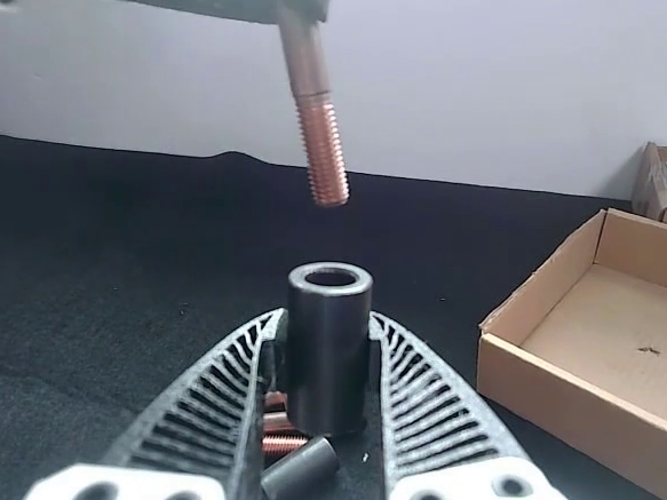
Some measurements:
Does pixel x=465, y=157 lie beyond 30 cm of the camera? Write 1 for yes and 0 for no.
1

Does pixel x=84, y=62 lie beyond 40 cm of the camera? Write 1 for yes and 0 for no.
1

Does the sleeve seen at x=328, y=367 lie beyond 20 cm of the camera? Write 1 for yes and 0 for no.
0

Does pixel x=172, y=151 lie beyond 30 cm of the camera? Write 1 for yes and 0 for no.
1

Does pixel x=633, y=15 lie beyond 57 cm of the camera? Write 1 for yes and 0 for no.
0

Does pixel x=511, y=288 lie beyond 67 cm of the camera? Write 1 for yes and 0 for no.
0

